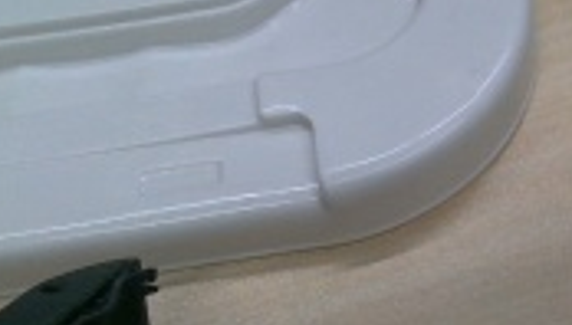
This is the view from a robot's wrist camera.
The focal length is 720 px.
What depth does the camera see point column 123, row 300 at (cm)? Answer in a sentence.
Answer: The distance between the lens and point column 123, row 300 is 8 cm.
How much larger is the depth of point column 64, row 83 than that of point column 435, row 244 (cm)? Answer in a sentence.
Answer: The depth offset of point column 64, row 83 relative to point column 435, row 244 is 2 cm.
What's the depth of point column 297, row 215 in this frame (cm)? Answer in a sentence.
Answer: Point column 297, row 215 is at a depth of 10 cm.
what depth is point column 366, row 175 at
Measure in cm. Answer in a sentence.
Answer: In this image, the depth of point column 366, row 175 is roughly 10 cm.
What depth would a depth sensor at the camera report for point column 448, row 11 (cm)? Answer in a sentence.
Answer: The distance from the camera to point column 448, row 11 is 12 cm.
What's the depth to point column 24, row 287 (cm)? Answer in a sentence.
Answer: The depth of point column 24, row 287 is 11 cm.
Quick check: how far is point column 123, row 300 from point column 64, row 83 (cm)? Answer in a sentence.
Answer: The distance of point column 123, row 300 from point column 64, row 83 is about 6 cm.
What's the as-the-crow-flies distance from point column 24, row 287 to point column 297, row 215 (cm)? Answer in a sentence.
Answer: Between point column 24, row 287 and point column 297, row 215, the distance is 4 cm.
